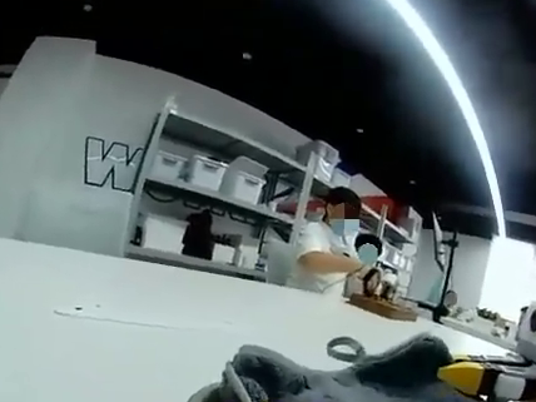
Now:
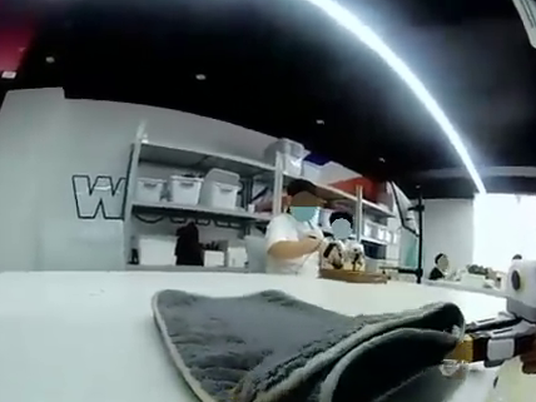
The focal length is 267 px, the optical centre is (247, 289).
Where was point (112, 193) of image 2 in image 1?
[126, 163]
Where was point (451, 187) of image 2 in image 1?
[474, 224]
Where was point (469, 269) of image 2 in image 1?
[478, 312]
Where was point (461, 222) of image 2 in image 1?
[475, 262]
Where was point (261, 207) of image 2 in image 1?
[283, 207]
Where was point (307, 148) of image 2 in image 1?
[340, 155]
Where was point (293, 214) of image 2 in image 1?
[331, 225]
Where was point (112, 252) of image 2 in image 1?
[114, 226]
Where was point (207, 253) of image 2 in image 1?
[216, 246]
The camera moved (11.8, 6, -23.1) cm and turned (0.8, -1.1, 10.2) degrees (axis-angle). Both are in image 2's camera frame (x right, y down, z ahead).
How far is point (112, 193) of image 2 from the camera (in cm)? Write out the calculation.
In image 1: (126, 163)
Lens distortion: too large to triangulate
Depth by eye ≈ 240.9 cm
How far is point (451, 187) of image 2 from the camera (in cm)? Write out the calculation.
In image 1: (474, 224)
Lens distortion: too large to triangulate
Depth by eye ≈ 390.2 cm
